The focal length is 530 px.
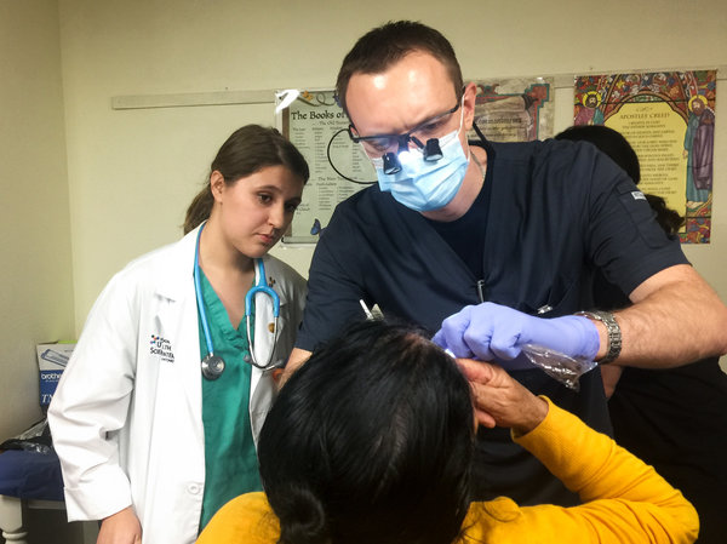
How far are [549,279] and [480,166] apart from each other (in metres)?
0.31

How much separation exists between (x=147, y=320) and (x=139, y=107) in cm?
143

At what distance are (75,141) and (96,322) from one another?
1478 millimetres

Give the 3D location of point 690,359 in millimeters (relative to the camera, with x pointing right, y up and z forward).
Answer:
(571, -153, 922)

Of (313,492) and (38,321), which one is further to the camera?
(38,321)

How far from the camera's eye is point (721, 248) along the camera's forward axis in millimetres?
2146

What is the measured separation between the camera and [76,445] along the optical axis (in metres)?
1.29

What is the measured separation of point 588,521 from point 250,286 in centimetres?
112

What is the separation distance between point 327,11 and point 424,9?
1.36 ft

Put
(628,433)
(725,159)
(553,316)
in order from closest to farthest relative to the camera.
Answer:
(553,316)
(628,433)
(725,159)

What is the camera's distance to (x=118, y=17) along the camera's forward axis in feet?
7.84

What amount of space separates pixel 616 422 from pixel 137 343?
1.27 metres

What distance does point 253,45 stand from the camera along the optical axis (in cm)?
232

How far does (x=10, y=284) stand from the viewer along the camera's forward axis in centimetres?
208

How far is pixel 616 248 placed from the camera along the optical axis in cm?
102

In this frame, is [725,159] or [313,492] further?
[725,159]

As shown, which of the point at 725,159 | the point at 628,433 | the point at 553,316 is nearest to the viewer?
the point at 553,316

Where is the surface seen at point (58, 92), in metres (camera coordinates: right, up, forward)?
(-1.39, 0.82, 2.40)

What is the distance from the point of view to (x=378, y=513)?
593 millimetres

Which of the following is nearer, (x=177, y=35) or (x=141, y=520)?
(x=141, y=520)

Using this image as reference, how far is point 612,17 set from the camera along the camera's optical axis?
212cm

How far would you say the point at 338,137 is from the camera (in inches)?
91.9

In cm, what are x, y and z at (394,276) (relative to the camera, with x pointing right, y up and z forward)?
(7, -1, 122)
